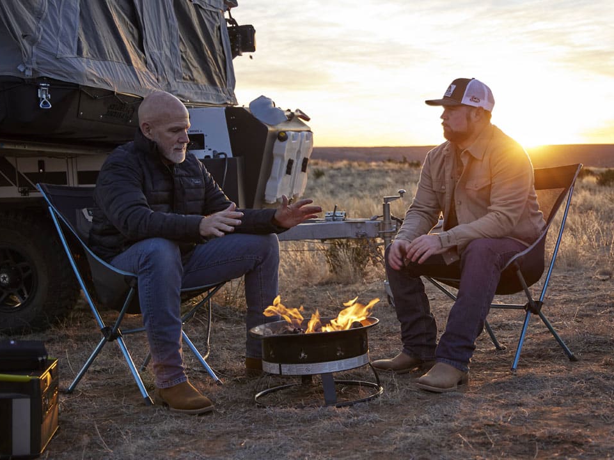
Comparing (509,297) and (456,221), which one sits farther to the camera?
(509,297)

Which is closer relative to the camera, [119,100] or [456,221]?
[456,221]

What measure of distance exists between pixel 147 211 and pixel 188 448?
101 centimetres

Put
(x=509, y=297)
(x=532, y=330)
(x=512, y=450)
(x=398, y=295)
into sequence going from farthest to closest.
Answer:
(x=509, y=297), (x=532, y=330), (x=398, y=295), (x=512, y=450)

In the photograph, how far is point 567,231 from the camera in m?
9.49

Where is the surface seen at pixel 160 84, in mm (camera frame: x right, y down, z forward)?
(-1097, -1092, 5790)

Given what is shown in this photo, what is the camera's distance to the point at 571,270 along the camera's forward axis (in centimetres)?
694

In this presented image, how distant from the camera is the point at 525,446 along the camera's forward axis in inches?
102

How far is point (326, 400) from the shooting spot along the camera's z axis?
10.5ft

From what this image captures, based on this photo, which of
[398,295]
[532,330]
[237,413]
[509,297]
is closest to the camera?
[237,413]

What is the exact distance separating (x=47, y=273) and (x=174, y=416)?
226 cm

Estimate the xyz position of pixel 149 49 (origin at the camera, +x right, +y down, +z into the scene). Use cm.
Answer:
(-117, -134, 574)

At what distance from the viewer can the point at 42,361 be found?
284 centimetres

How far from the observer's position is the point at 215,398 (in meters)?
3.42

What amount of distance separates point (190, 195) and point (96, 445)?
1.25 m

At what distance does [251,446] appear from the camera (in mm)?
2725

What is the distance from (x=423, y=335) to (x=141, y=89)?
2.77 metres

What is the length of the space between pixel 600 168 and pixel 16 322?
1822 inches

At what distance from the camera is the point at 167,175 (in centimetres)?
354

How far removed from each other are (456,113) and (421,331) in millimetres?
1054

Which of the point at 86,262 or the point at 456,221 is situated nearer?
the point at 456,221

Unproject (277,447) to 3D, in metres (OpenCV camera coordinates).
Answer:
(-0.10, 0.76, 2.70)

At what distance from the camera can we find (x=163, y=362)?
3206 millimetres
